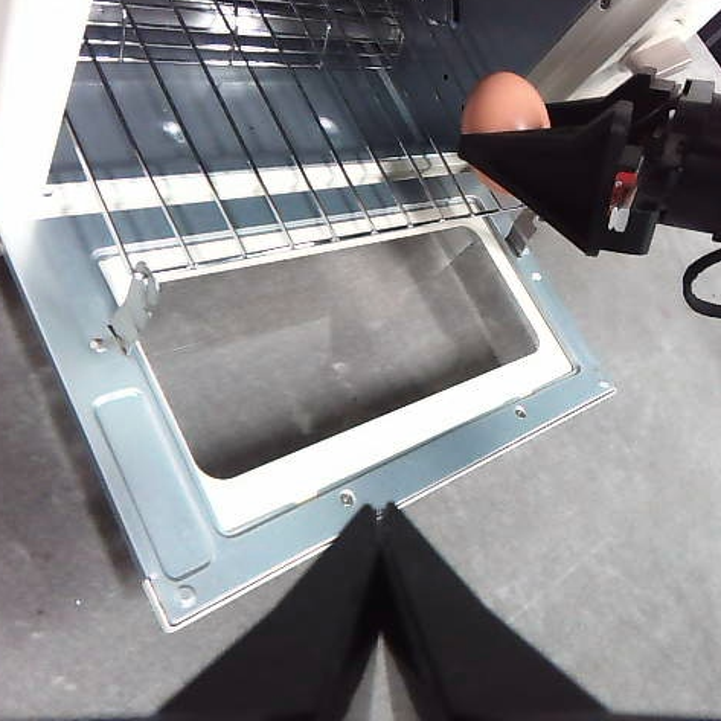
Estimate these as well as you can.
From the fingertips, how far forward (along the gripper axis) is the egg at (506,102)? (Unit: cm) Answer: 25.4 cm
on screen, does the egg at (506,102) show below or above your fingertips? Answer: Above
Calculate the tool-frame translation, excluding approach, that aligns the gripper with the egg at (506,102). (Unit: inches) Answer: Right: 2.4 in and up: 2.7 in
